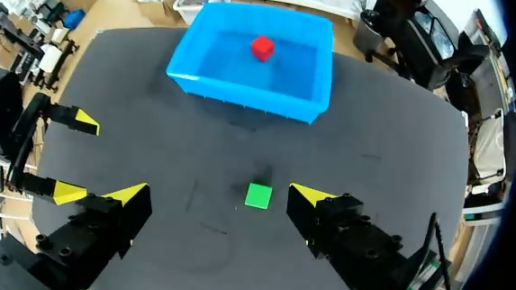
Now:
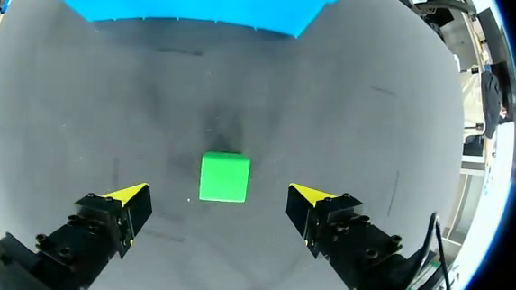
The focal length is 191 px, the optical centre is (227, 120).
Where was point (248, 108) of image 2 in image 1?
[277, 163]
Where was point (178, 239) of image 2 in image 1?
[223, 232]
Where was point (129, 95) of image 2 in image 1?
[211, 146]
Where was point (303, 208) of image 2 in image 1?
on the gripper
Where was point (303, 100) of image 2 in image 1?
[308, 161]
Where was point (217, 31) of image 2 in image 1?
[265, 117]
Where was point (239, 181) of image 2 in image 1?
[266, 197]
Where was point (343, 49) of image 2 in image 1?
[340, 129]
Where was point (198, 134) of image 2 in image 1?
[248, 173]
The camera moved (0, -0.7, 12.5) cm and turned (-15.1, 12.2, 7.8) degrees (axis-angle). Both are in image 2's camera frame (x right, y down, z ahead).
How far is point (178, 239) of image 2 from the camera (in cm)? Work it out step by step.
In image 1: (223, 232)
Lens distortion: too large to triangulate
Estimated depth ≈ 13.6 cm
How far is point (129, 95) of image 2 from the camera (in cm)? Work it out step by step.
In image 1: (211, 146)
Lens distortion: too large to triangulate
Estimated depth ≈ 14.1 cm
